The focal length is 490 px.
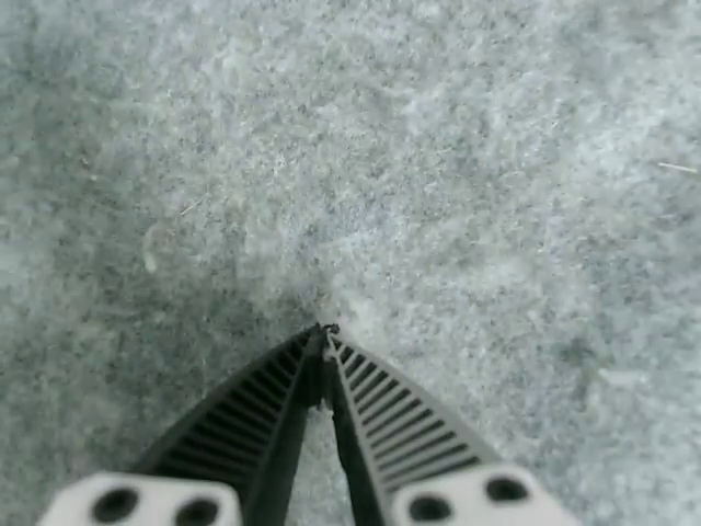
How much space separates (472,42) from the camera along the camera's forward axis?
135mm

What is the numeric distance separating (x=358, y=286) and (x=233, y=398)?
46 mm

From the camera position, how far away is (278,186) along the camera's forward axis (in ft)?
0.446

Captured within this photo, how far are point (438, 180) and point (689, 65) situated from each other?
0.072 metres

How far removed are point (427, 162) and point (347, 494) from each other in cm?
9.0

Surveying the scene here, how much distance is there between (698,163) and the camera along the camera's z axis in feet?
0.419

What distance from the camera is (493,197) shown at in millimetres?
131

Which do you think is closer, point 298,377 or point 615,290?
point 298,377

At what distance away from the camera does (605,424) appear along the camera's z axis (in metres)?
0.125

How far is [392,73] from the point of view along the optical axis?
0.444ft

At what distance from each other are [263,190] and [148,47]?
0.174 feet

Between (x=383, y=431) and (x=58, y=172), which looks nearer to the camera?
(x=383, y=431)

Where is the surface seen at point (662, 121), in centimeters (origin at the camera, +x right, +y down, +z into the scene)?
(8.1, -3.7, 12.9)

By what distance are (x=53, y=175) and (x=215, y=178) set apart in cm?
4.8

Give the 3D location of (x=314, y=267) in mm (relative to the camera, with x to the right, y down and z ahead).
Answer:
(-10, 1, 134)

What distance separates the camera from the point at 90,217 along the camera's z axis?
0.462 feet

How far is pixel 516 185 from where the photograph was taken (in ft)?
0.430

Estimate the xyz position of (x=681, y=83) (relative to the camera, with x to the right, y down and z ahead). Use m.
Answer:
(0.087, -0.047, 0.129)

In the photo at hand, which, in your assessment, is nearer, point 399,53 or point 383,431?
point 383,431

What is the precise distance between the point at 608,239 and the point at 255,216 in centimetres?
9.3

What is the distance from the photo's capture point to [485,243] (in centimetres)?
13.1
